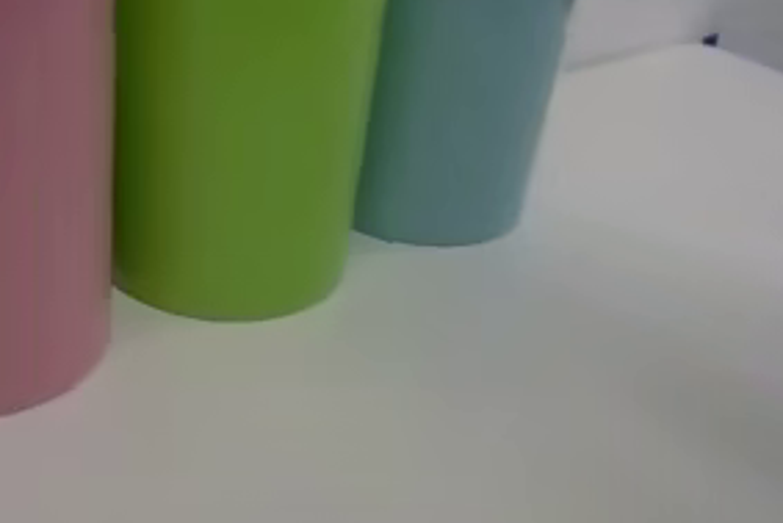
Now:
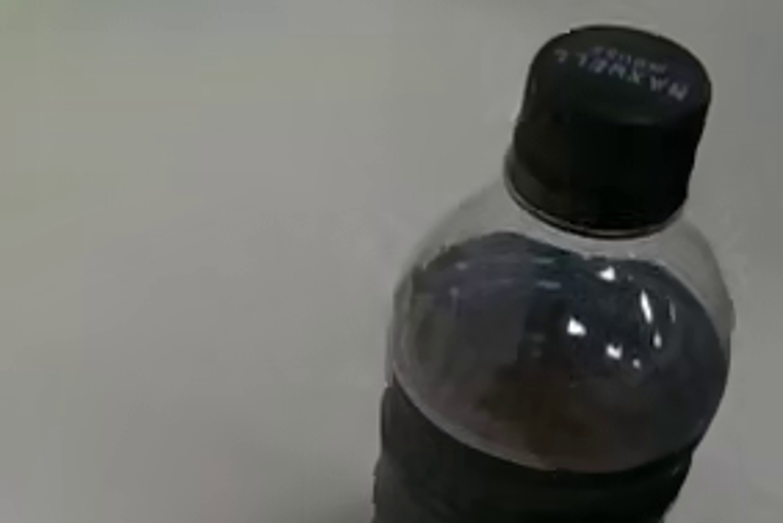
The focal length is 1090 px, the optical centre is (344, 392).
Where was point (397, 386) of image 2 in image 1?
out of view
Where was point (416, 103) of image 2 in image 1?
out of view
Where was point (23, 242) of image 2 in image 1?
out of view
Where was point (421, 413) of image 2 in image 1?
out of view
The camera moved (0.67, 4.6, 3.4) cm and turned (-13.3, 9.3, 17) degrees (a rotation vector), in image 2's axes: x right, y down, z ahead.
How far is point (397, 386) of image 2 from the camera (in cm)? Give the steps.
Match in image 1: out of view, so can't triangulate
Estimated depth ≈ 22.1 cm
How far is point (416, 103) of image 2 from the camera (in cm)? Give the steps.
Match in image 1: out of view, so can't triangulate
Estimated depth ≈ 48.9 cm
